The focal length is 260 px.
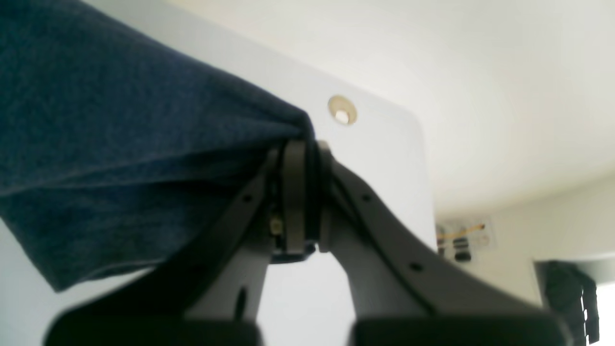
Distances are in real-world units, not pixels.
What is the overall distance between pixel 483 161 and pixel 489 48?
46.3cm

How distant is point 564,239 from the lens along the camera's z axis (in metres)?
1.032

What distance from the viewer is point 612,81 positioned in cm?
60.5

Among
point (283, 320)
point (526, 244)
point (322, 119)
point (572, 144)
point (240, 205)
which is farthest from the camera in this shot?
point (526, 244)

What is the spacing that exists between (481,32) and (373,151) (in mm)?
326

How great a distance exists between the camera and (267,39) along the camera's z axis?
1.783ft

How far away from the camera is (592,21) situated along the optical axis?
0.498m

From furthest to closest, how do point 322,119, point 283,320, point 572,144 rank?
point 572,144 → point 322,119 → point 283,320

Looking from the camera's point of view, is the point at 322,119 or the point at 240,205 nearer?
the point at 240,205

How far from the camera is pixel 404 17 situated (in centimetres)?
51.0

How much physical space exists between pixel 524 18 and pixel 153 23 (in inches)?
26.31

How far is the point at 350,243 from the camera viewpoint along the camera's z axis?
3.22 inches

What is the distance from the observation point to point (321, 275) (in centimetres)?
38.3

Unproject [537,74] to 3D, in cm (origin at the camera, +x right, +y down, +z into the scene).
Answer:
(52.5, -22.7, 59.6)

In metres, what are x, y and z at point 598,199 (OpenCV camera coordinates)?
(1.080, 0.098, 0.960)

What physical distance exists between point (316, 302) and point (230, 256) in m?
0.343

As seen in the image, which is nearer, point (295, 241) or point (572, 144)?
point (295, 241)

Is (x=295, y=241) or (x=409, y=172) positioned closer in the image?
(x=295, y=241)

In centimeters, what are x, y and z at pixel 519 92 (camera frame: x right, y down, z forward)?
(51.7, -19.7, 64.0)

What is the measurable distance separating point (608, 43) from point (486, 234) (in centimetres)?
96.1

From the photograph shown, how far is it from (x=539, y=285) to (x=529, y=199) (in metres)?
0.354

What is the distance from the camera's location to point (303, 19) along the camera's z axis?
0.518 meters

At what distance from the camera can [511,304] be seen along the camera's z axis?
0.160ft
